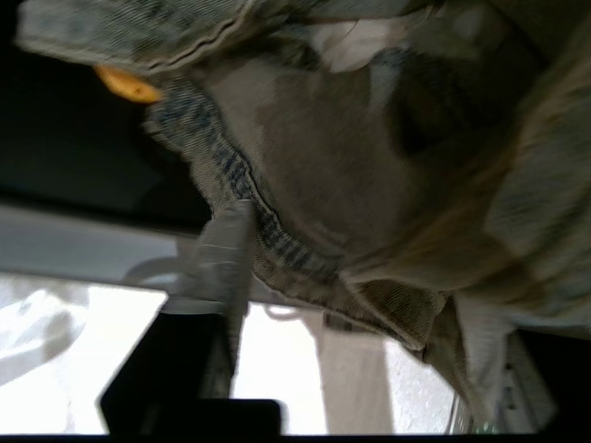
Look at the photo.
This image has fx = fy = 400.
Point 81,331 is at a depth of 52.7 centimeters.
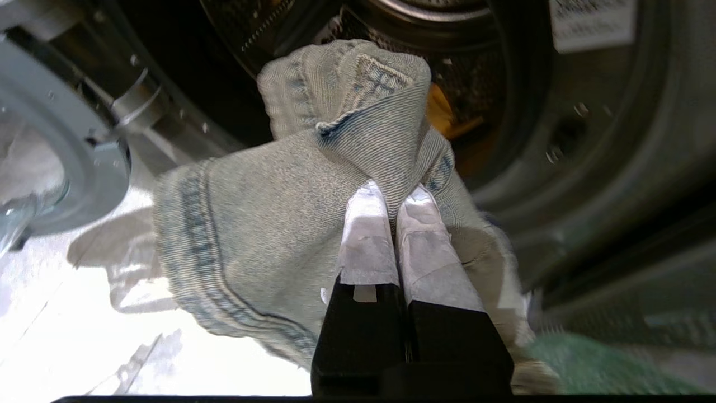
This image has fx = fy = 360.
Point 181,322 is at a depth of 85.6 centimeters.
